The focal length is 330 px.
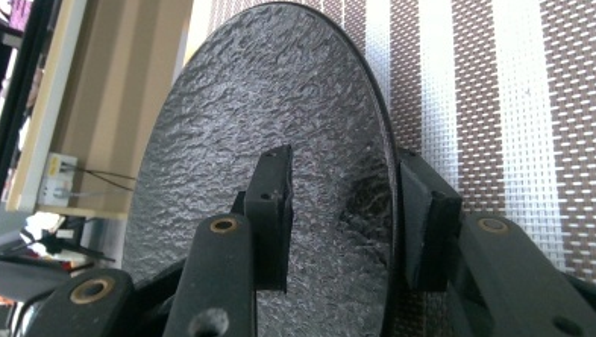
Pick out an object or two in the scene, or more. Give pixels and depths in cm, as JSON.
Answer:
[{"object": "mat", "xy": [513, 85], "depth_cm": 8.7}]

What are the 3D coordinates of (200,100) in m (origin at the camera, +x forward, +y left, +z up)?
(0.191, 0.056, 0.039)

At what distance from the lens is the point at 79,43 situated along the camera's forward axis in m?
1.201

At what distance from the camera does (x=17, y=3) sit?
1.308m

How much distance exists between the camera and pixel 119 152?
3.894 ft

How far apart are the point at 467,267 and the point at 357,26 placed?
0.347ft

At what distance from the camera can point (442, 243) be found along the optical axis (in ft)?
0.235

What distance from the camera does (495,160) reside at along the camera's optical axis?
3.45 inches

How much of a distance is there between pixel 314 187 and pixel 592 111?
3.04 inches

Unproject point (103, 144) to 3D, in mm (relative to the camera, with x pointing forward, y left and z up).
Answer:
(1159, 680, 83)

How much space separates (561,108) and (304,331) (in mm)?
99

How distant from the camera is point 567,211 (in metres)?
0.074

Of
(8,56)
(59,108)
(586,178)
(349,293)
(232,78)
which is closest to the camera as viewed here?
(586,178)

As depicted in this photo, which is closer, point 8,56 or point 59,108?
point 59,108

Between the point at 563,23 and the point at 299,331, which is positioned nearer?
the point at 563,23

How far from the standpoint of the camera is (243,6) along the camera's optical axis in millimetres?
219

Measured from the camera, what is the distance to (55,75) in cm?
111.2

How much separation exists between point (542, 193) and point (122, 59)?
1.476 m
